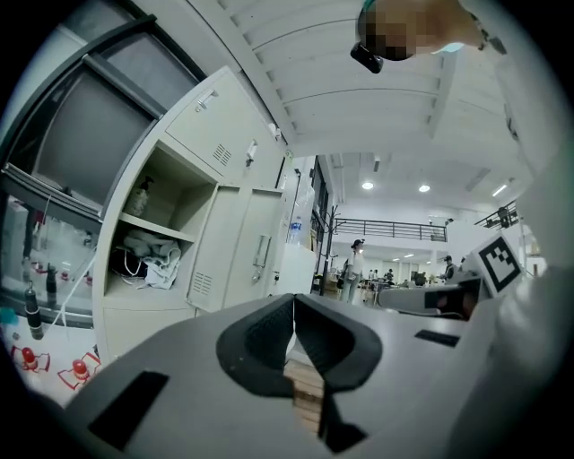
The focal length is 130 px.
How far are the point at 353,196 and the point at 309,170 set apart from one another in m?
4.280

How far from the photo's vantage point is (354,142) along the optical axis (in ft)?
4.543

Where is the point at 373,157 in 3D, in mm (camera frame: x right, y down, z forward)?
(3109, -2647, 4160)

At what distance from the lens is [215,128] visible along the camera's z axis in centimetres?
38.5

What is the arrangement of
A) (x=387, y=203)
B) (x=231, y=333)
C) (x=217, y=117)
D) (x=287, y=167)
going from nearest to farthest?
(x=231, y=333) → (x=217, y=117) → (x=287, y=167) → (x=387, y=203)

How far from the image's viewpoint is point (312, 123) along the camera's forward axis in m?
1.516

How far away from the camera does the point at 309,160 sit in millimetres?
2706

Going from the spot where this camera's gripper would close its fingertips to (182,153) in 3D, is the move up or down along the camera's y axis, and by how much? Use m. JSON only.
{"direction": "up", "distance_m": 0.275}

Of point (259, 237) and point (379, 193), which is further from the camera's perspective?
point (379, 193)

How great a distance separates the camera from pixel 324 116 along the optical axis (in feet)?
4.503

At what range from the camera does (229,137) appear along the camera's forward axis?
1.460 ft

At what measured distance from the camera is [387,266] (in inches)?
190.17

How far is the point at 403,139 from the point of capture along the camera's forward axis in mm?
1146

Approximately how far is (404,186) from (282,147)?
6.056 meters

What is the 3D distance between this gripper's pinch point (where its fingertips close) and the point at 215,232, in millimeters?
384

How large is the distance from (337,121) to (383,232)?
17.165 feet

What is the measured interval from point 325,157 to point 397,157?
106.45 inches

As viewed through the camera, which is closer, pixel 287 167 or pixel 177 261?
pixel 177 261

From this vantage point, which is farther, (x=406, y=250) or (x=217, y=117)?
(x=406, y=250)

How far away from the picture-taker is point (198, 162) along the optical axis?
1.179ft

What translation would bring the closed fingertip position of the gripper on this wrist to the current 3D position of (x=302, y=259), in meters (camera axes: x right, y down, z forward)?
(0.097, 0.178, 0.899)

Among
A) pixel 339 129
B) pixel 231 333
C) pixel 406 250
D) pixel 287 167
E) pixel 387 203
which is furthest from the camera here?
pixel 387 203

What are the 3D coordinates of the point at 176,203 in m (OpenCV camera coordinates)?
(-0.621, -0.145, 0.615)

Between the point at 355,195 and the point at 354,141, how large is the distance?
205.46 inches

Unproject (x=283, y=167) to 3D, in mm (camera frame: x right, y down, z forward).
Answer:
(-32, -400, 827)

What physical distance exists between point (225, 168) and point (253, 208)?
0.211 metres

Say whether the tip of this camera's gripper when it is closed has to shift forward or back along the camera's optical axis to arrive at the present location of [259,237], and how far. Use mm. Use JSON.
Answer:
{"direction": "forward", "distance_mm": 280}
